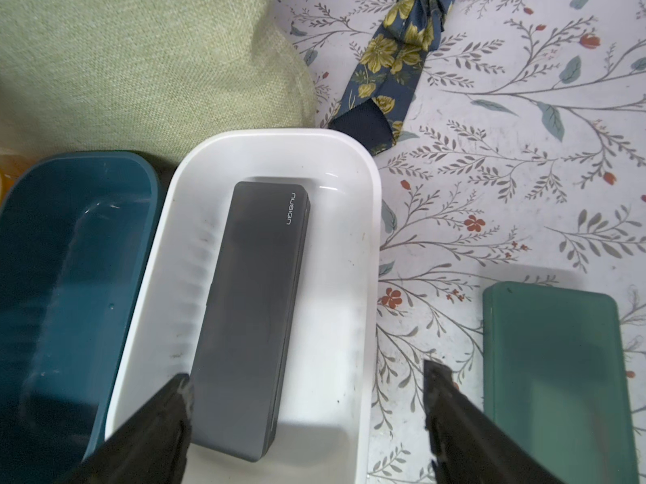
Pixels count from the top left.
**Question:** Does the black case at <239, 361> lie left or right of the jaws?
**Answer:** Looks like left.

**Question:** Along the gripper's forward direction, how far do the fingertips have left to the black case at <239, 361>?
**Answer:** 0.08 m.

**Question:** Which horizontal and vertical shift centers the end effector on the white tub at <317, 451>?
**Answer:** 0.01 m to the right and 0.13 m down, then it's aligned.

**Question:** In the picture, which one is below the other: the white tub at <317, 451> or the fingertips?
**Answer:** In the picture, the white tub at <317, 451> is below the fingertips.

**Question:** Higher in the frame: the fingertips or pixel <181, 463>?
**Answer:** In the frame, the fingertips appear higher than pixel <181, 463>.

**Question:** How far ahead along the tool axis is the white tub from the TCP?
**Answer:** The white tub: 0.05 m.

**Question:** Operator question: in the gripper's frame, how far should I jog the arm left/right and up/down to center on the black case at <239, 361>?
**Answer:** The in-plane displacement from the gripper axis to the black case at <239, 361> amounts to 0.05 m to the left and 0.08 m down.

